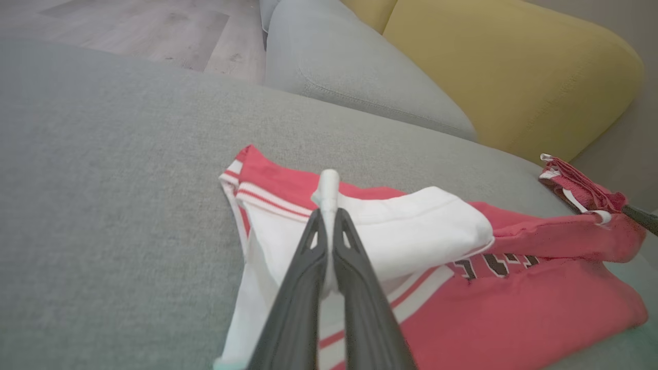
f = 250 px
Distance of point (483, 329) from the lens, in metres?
Close to 0.162 metres.
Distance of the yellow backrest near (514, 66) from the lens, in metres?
Close to 0.689 metres.
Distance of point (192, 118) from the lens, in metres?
Close to 0.224 metres.
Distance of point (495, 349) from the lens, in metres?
Close to 0.154 metres.
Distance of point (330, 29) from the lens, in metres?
Close to 0.805 metres.
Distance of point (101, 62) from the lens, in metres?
Close to 0.255 metres.
